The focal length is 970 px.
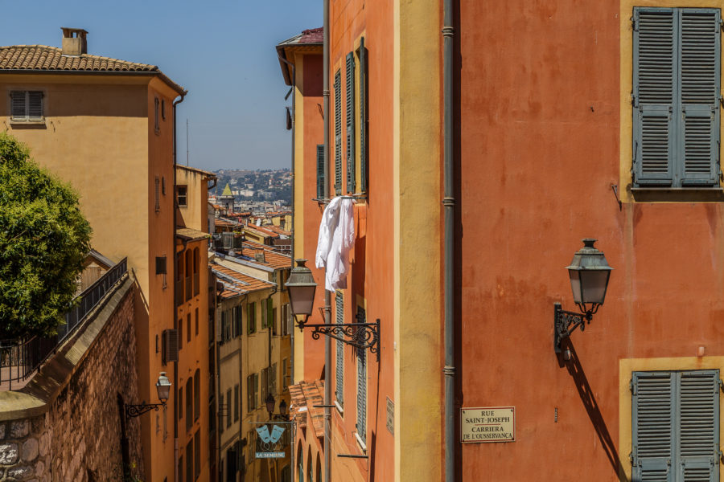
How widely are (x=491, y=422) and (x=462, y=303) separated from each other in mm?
1029

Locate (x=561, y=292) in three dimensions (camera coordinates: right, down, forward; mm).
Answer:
(1667, 428, 8156)

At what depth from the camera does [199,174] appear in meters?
36.9

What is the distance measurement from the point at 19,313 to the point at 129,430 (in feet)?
32.8

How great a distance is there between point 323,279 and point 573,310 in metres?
11.0

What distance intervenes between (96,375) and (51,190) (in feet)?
14.3

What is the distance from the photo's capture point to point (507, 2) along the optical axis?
26.5ft

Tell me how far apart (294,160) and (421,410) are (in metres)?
13.6

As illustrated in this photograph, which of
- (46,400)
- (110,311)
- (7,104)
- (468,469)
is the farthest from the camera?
(7,104)

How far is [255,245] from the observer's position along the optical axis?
52.8m

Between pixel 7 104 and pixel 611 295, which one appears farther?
pixel 7 104

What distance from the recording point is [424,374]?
7980mm

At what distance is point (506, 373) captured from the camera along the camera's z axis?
8.12m

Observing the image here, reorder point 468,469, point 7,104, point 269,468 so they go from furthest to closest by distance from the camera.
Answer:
point 269,468 > point 7,104 > point 468,469

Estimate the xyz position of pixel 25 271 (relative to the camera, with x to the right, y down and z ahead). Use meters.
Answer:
(-3.62, 0.33, 10.48)

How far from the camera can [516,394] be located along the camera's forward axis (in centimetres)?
813

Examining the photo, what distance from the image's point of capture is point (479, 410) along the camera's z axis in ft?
26.5

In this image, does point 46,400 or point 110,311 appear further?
point 110,311

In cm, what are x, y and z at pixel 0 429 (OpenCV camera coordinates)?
(-351, 183, 945)

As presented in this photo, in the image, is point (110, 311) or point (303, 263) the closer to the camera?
point (303, 263)

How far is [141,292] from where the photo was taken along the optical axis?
76.8ft

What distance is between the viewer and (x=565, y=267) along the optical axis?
8148 millimetres

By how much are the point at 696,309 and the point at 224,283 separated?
31.6 m
